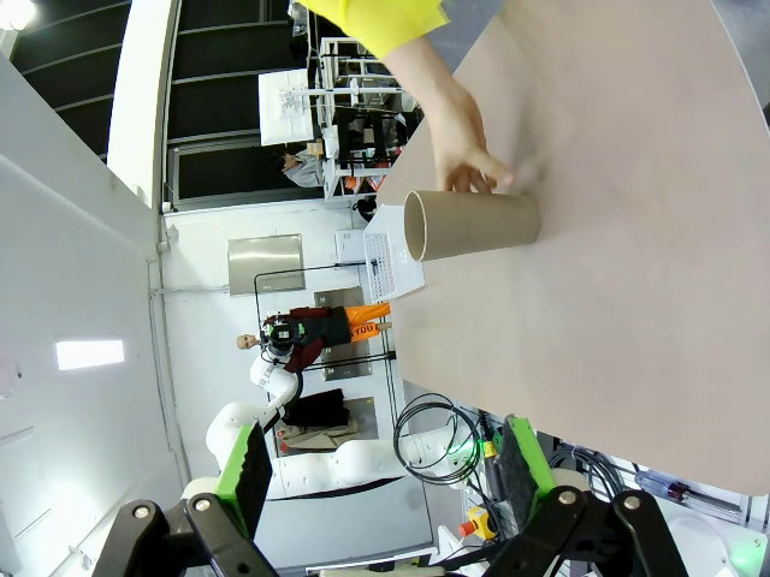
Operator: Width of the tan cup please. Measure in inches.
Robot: 2.7 inches
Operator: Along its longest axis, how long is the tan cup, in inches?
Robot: 6.8 inches
